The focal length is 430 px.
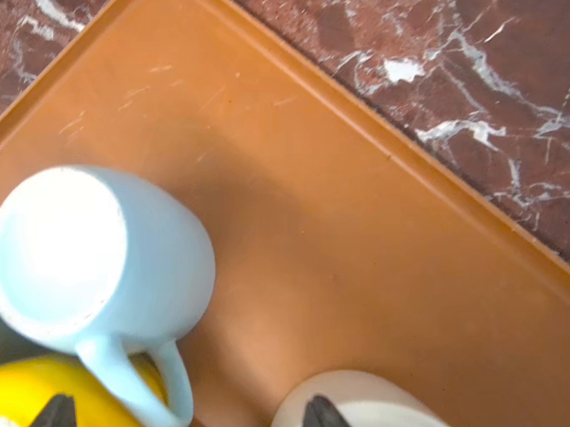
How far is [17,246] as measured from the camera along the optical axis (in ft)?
0.468

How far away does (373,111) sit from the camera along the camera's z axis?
0.805ft

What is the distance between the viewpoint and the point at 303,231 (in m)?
0.247

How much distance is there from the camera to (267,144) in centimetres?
25.5

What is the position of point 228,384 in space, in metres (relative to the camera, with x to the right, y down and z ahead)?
(-0.032, 0.084, 0.233)

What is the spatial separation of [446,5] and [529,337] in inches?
6.77

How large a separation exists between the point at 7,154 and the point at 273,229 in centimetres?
18.5

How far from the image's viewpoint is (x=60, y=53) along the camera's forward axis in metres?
0.272

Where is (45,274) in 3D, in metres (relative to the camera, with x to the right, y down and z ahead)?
(-0.087, 0.021, 0.142)

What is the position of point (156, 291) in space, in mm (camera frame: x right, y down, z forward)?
(-52, 29, 165)

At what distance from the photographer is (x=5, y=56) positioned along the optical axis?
0.273 m

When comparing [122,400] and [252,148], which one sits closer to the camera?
[122,400]

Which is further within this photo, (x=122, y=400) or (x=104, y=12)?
(x=104, y=12)

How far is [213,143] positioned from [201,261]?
7.3 centimetres

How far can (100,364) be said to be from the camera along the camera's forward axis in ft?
0.485

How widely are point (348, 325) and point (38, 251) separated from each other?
157 millimetres

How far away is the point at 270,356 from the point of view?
235 mm

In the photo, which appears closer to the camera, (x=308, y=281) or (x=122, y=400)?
(x=122, y=400)

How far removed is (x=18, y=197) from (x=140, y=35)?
166 mm

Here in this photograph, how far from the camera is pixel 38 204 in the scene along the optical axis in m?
0.145

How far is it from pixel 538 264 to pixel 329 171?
0.103 m

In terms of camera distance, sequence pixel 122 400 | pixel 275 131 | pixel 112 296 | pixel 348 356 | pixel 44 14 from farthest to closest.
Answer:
pixel 44 14 > pixel 275 131 > pixel 348 356 > pixel 122 400 > pixel 112 296

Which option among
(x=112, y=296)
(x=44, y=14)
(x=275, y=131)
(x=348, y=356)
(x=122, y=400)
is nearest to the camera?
(x=112, y=296)
